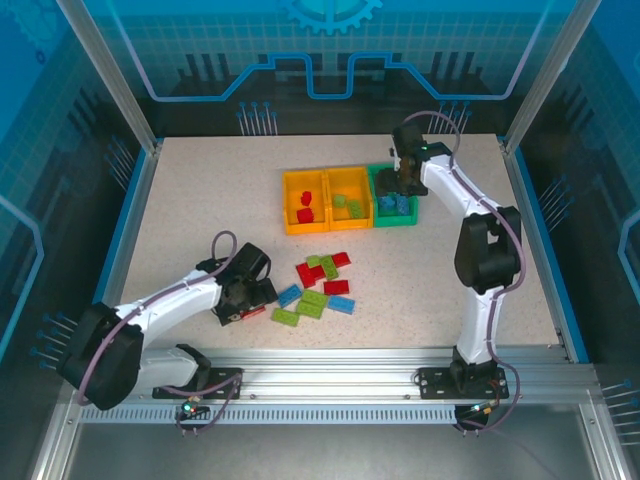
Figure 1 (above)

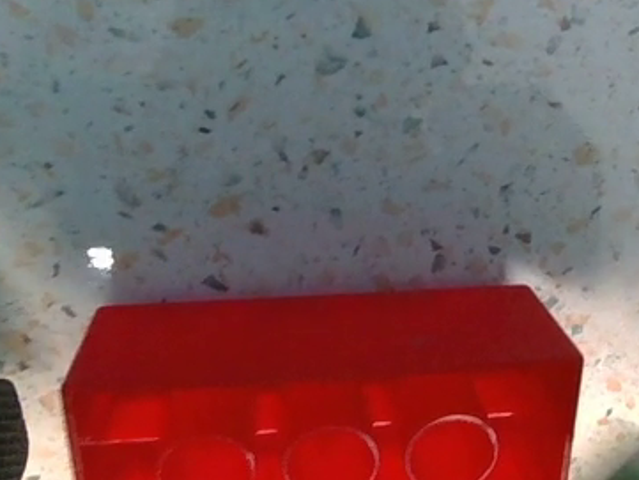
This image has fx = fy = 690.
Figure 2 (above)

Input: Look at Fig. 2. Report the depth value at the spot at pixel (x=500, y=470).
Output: 95 millimetres or so.
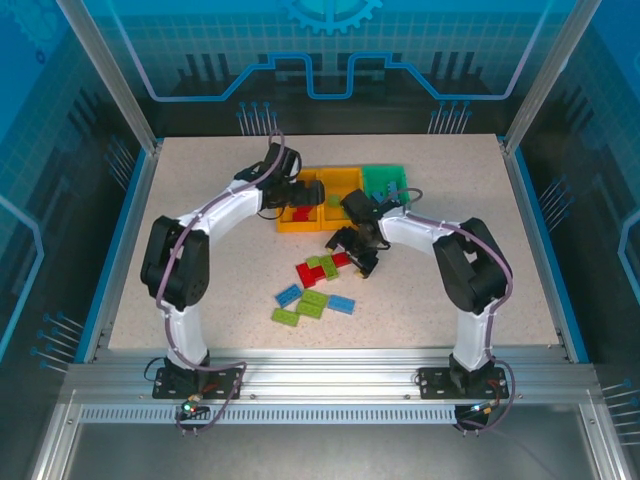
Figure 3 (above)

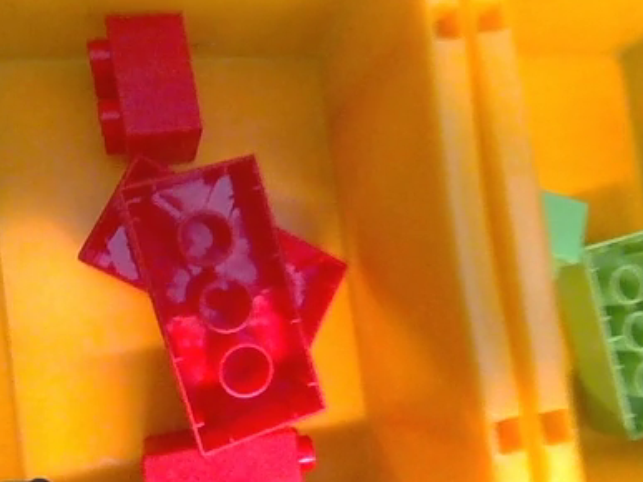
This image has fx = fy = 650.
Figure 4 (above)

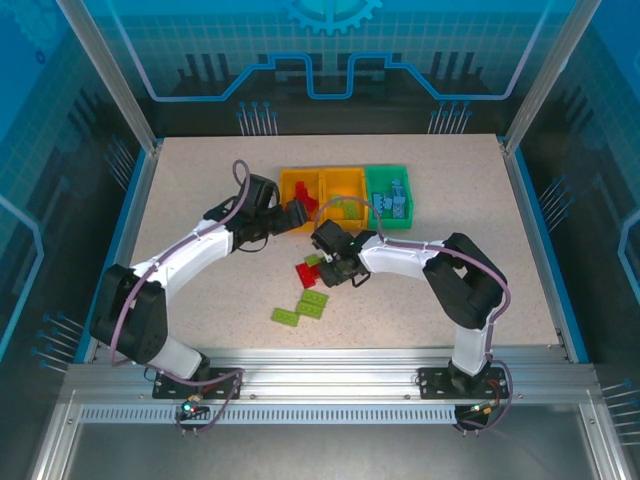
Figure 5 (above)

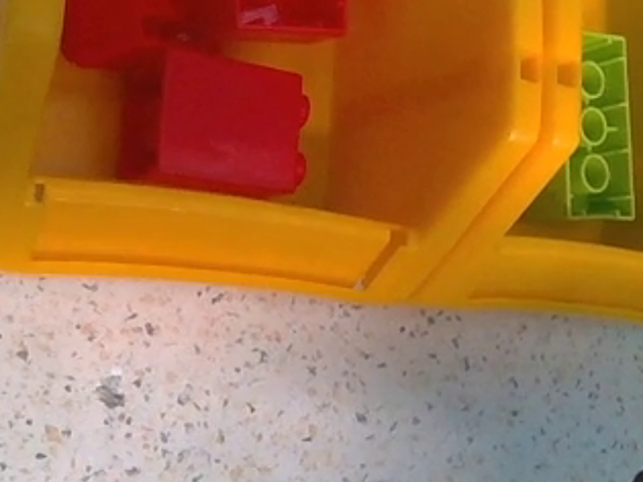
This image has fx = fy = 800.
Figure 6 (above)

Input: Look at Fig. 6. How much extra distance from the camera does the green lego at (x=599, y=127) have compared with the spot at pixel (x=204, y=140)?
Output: Around 89 millimetres deeper.
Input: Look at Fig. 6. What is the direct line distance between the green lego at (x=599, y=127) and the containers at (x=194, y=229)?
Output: Somewhere around 162 millimetres.
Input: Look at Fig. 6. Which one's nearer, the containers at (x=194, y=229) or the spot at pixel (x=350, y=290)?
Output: Should be the containers at (x=194, y=229).
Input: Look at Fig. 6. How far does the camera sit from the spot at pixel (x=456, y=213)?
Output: I'd say 201 millimetres.
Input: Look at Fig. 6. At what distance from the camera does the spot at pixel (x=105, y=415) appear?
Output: It's 210 millimetres away.
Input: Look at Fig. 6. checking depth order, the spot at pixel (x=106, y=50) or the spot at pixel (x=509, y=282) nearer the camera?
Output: Closer: the spot at pixel (x=106, y=50)
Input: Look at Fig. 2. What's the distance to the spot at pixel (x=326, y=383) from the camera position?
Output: It's about 87 millimetres away.
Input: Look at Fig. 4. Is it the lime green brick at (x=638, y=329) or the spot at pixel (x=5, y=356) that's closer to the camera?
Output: The spot at pixel (x=5, y=356) is in front.
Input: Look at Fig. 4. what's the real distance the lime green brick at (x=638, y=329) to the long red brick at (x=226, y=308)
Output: About 143 millimetres apart.
